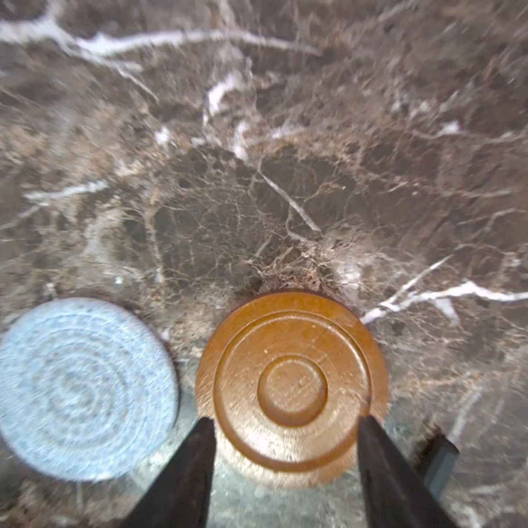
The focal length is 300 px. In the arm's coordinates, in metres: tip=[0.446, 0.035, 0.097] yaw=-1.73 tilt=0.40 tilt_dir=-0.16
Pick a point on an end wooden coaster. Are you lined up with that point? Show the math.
End wooden coaster: pixel (290, 379)
Where the gripper would land: (285, 351)
Error right in the picture ≈ 0.004 m
Error up in the picture ≈ -0.017 m
Picture right, in the arm's axes = (cos(yaw), sin(yaw)) = (cos(-1.73), sin(-1.73)) = (-0.159, -0.987)
Picture up, in the arm's axes = (-sin(yaw), cos(yaw)) = (0.987, -0.159)
Move = error right * picture right + error up * picture up = 0.004 * (-0.159, -0.987) + (-0.017) * (0.987, -0.159) = (-0.017, -0.001) m
Goal = tip + move = (0.446, 0.035) + (-0.017, -0.001) = (0.429, 0.034) m
Distance to move = sqrt((-0.017)^2 + (-0.001)^2) = 0.017 m
Lined up (within 0.02 m)? 0.017 < 0.02, so yes
